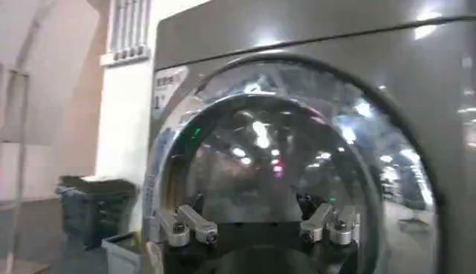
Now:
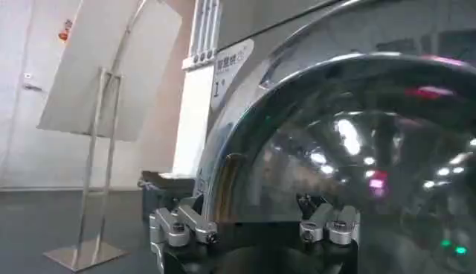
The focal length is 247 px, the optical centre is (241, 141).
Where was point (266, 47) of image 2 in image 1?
[198, 76]
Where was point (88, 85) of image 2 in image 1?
out of view
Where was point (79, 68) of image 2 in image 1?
out of view
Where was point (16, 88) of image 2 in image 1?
out of view
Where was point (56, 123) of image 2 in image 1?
out of view
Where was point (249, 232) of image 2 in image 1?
on the gripper
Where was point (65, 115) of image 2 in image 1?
out of view
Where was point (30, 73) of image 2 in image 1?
out of view
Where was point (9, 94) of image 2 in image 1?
out of view
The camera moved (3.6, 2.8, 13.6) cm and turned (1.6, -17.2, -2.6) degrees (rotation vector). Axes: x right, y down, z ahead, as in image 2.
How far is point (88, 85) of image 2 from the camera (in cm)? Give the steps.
Same point in image 1: out of view, so can't triangulate
Depth ≈ 127.0 cm
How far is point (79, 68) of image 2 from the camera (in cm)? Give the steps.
Same point in image 1: out of view, so can't triangulate
Depth ≈ 121.5 cm
